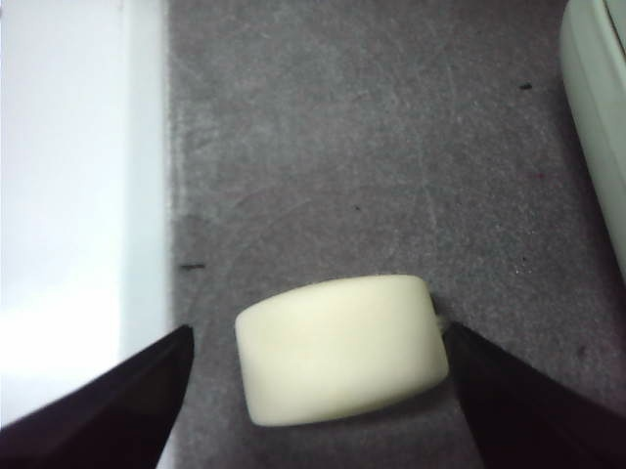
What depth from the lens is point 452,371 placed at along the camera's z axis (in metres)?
0.119

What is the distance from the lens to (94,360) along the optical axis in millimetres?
148

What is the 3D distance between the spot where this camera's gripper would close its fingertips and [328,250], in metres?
0.043

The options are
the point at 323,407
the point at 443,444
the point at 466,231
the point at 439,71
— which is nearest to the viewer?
the point at 323,407

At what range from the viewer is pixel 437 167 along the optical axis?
17.0cm

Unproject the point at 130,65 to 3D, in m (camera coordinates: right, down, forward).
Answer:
(-0.079, -0.069, 0.184)

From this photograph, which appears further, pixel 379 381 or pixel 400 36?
pixel 400 36

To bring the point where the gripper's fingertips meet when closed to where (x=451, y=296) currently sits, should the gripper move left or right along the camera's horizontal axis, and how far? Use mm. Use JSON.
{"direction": "right", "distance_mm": 45}

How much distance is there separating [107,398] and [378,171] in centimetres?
11.9

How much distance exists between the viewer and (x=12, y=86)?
0.181m

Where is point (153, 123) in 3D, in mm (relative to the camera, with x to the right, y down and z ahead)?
(-66, -43, 175)

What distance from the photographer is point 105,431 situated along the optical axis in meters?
0.081

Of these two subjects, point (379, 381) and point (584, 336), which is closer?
point (379, 381)

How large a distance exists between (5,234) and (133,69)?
8.1cm

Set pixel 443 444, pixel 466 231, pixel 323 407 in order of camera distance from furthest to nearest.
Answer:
pixel 466 231 > pixel 443 444 > pixel 323 407

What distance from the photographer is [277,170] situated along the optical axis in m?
0.169

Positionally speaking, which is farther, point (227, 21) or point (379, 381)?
point (227, 21)

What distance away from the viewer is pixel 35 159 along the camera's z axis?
171 millimetres

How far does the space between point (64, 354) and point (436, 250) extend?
0.437ft

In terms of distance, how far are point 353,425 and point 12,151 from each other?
0.536ft

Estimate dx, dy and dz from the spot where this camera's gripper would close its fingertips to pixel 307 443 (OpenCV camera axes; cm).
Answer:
(-0.5, 3.7, 1.8)

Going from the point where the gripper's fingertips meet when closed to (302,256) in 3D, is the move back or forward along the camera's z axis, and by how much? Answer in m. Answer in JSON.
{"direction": "forward", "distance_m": 0.036}

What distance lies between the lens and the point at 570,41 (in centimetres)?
14.9

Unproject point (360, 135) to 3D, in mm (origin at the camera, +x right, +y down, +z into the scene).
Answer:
(16, -39, 173)

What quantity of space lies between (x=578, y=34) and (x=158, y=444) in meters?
0.171

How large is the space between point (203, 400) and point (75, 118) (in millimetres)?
121

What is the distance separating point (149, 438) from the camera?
0.097 meters
